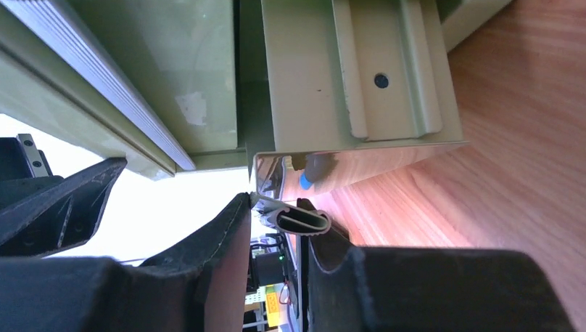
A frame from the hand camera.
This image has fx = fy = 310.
Of the spot at (370, 91) and the spot at (398, 235), the one with the larger depth is the spot at (398, 235).
The photo places the spot at (67, 229) at a depth of 0.21 metres.
Weighing the spot at (72, 214) against the spot at (252, 282) for camera distance, the nearer is the spot at (72, 214).
